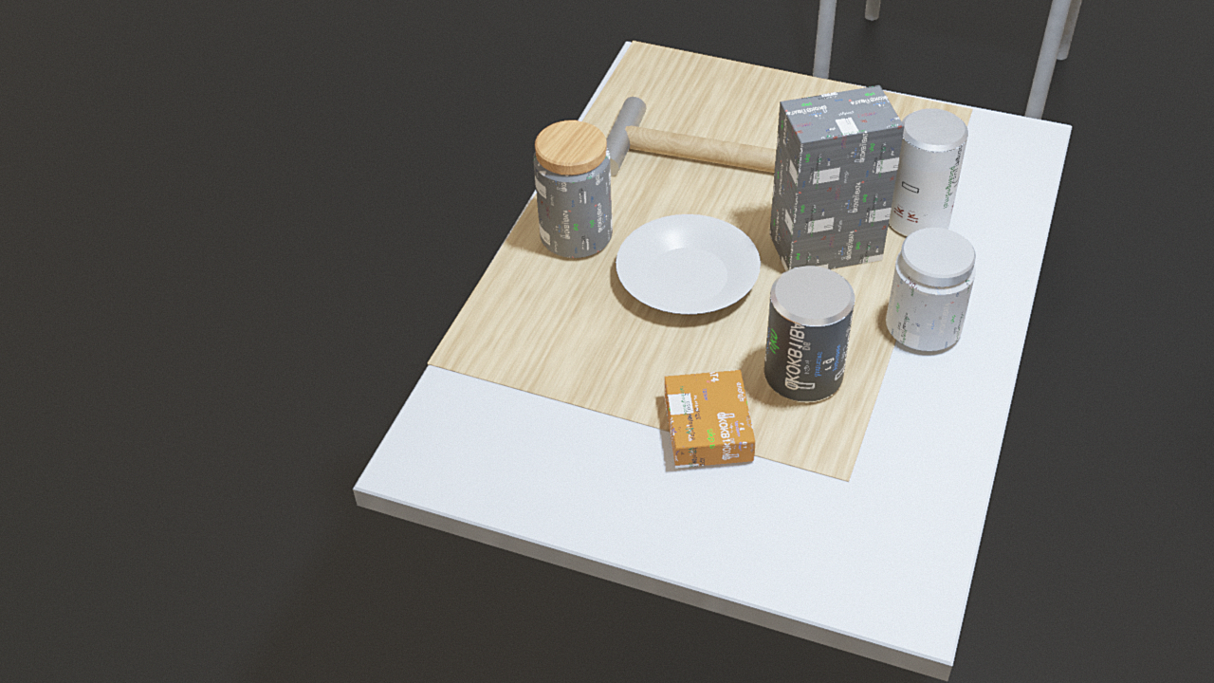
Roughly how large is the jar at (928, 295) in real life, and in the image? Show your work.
Actual size ≈ 11.4 cm
Opposite edges: (917, 348), (944, 229)
Size in the image = √((944 - 917)² + (348 - 229)²) = 122 px
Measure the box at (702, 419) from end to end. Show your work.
Actual size ≈ 7.3 cm
Opposite edges: (668, 422), (749, 415)
Size in the image = √((749 - 668)² + (422 - 415)²) = 81 px
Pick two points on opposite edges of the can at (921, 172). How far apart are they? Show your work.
Actual size ≈ 6.0 cm
Opposite edges: (897, 169), (959, 177)
Size in the image = √((959 - 897)² + (177 - 169)²) = 63 px
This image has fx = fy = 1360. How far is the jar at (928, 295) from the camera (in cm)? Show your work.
Distance from the camera = focal length × actual size / size in the image = 1360 × 11.4 / 122 = 127.1 cm
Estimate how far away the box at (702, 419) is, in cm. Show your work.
Distance from the camera = focal length × actual size / size in the image = 1360 × 7.3 / 81 = 122.6 cm
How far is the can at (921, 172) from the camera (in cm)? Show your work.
Distance from the camera = focal length × actual size / size in the image = 1360 × 6.0 / 63 = 129.5 cm
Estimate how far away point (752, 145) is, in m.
1.476
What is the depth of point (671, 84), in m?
1.593
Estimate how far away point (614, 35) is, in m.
2.772
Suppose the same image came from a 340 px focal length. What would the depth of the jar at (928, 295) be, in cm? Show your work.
Distance from the camera = focal length × actual size / size in the image = 340 × 11.4 / 122 = 31.8 cm
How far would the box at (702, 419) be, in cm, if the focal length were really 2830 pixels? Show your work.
Distance from the camera = focal length × actual size / size in the image = 2830 × 7.3 / 81 = 255.0 cm
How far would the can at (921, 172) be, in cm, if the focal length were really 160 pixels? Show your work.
Distance from the camera = focal length × actual size / size in the image = 160 × 6.0 / 63 = 15.2 cm
